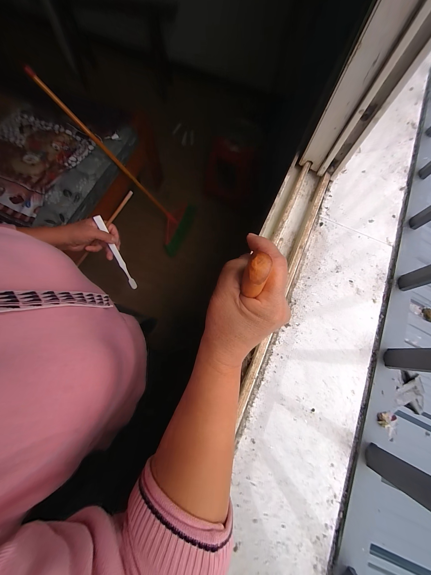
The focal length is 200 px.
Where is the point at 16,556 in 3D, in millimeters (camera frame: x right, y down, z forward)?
(-113, 153, 116)

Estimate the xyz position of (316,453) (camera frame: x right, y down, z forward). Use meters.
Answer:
(0.135, 0.222, 0.273)

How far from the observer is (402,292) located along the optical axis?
1.125 feet

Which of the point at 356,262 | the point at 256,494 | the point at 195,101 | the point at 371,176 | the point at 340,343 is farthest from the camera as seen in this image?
the point at 195,101

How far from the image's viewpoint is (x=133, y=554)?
5.74 inches

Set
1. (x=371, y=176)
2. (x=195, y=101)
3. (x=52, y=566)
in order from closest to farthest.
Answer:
(x=52, y=566)
(x=371, y=176)
(x=195, y=101)

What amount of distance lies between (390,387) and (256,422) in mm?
201

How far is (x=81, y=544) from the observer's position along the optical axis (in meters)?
0.141

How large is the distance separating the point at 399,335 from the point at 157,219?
1394mm

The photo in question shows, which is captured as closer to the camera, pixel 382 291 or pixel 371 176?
pixel 382 291

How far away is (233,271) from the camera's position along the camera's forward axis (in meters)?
0.166

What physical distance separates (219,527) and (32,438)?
0.517 feet

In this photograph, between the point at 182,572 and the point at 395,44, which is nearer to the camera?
the point at 182,572

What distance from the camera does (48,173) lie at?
3.082 feet

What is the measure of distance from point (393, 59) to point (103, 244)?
0.563 m

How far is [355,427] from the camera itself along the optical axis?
0.931 feet

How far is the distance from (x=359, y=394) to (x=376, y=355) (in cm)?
6.5

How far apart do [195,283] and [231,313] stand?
1332 mm

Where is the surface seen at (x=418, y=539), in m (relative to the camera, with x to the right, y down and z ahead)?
(0.646, 0.801, 0.648)

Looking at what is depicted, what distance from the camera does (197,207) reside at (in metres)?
1.468

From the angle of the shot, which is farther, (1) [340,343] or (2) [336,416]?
(1) [340,343]

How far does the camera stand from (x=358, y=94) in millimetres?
293

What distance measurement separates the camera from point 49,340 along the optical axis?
8.07 inches
